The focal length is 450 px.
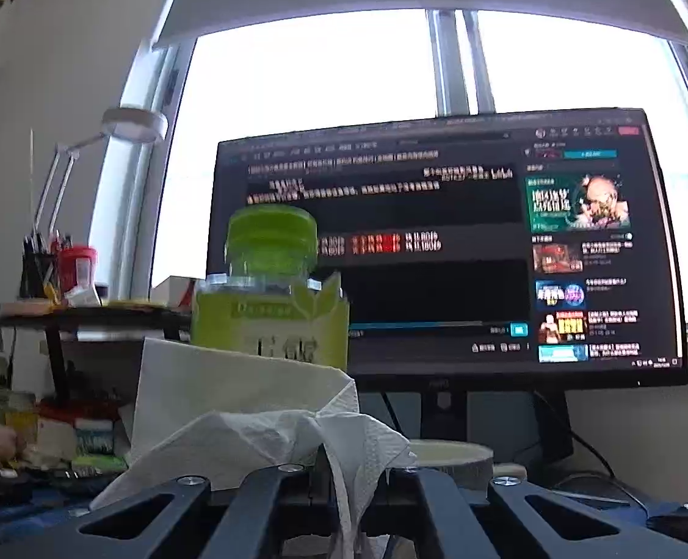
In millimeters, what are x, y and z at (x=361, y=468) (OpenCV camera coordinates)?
(4, 45, 102)

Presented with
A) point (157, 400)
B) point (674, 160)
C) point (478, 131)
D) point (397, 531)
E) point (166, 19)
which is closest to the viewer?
point (397, 531)

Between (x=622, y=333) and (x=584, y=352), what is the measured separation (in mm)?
50

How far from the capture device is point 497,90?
86.8 centimetres

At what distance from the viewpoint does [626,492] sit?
1.245 ft

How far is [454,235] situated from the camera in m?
0.520

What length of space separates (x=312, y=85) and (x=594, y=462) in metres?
0.918

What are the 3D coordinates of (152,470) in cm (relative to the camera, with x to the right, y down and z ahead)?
(-5.1, 4.9, 10.6)

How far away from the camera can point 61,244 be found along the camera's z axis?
620 mm

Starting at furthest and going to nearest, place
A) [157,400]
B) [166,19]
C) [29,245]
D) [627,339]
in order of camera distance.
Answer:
[166,19]
[29,245]
[627,339]
[157,400]

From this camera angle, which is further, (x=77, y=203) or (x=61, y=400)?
(x=77, y=203)

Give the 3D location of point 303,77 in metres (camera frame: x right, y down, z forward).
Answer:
(-0.093, -0.466, 0.974)

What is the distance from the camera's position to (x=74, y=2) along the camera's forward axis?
1064 millimetres

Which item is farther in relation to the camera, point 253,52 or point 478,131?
point 253,52

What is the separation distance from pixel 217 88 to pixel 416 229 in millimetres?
748

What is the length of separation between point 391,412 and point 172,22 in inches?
42.22

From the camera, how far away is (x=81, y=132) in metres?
0.885

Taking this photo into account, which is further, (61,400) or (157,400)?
(61,400)

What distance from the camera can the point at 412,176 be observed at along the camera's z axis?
0.550 m

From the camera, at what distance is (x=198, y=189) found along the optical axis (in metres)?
0.954

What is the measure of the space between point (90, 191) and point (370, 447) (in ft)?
3.014

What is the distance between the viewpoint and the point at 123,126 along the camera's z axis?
0.533 meters

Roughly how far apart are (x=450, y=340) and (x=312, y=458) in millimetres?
412
